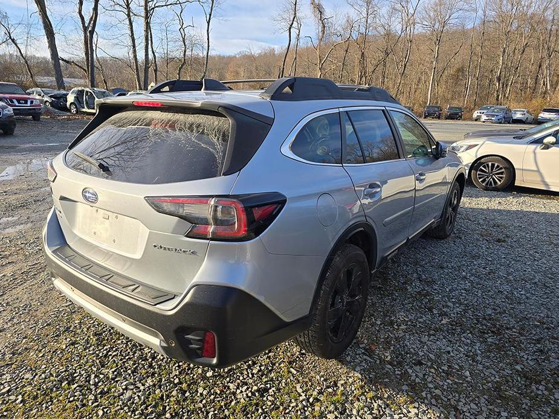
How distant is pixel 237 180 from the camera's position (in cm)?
183

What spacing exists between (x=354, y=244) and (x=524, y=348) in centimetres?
150

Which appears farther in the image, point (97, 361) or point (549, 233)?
point (549, 233)

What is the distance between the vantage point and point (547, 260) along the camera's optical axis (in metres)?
4.38

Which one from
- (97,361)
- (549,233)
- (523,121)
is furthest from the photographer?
(523,121)

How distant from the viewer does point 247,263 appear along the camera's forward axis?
1.78m

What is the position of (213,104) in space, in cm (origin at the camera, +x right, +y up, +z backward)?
(-36, 57, -204)

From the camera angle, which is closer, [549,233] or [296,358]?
[296,358]

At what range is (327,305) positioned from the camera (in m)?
2.31

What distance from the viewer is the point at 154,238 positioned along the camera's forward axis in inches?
74.1

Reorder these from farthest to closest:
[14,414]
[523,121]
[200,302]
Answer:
[523,121], [14,414], [200,302]

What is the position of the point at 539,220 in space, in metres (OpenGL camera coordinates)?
(4.10, -0.17, -5.91)

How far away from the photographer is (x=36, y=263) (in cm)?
380

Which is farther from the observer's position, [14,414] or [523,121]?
[523,121]

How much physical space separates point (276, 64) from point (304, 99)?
76.1m

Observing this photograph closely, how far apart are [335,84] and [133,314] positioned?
7.25 feet

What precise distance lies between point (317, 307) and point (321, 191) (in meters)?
0.69

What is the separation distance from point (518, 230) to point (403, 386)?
4058 mm

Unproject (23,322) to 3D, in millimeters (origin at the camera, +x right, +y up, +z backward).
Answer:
(-1942, -861, -2850)

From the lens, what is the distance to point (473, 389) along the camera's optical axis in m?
2.38

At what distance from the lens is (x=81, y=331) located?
2.77m

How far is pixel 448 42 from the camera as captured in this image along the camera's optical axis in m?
59.4

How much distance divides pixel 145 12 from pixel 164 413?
35.6 m
